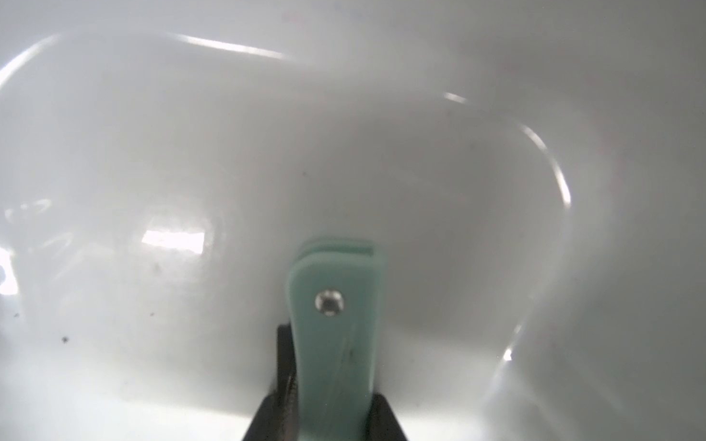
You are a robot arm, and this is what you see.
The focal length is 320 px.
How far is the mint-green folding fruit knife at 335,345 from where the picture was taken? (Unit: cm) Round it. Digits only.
7
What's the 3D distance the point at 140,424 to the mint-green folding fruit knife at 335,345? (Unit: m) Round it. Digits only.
0.06
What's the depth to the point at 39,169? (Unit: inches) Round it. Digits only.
2
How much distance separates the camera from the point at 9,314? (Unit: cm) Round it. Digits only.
7
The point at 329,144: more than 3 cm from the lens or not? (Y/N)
Y
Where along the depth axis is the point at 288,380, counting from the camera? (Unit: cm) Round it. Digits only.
8
